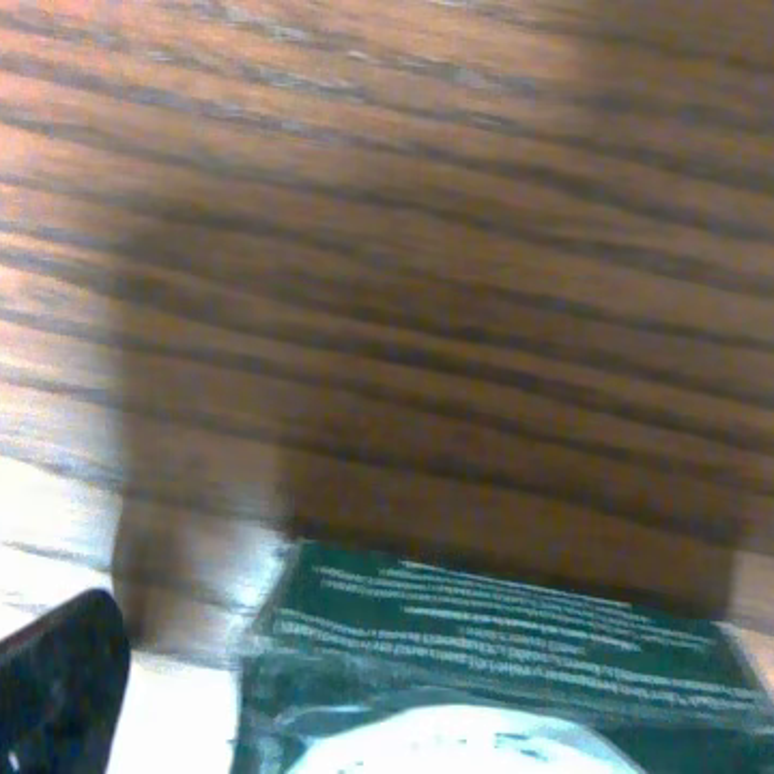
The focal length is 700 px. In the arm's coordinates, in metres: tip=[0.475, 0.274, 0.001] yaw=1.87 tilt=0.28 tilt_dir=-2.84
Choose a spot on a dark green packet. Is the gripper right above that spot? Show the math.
Dark green packet: pixel (426, 667)
Where the gripper would land: (458, 640)
Error right in the picture ≈ -0.003 m
Error up in the picture ≈ 0.006 m, ignoring height (the point only appears below the landing spot because of the viewpoint)
Picture right, in the arm's axes = (cos(yaw), sin(yaw)) = (cos(1.87), sin(1.87)) = (-0.295, 0.956)
Picture up, in the arm's axes = (-sin(yaw), cos(yaw)) = (-0.956, -0.295)
Move = error right × picture right + error up × picture up = -0.003 × (-0.295, 0.956) + 0.006 × (-0.956, -0.295) = (-0.005, -0.005) m
New position = tip + move = (0.475, 0.274) + (-0.005, -0.005) = (0.470, 0.269) m
Distance to move = √((-0.005)² + (-0.005)²) = 0.007 m
Lined up (within 0.02 m)? 0.007 < 0.02, so yes
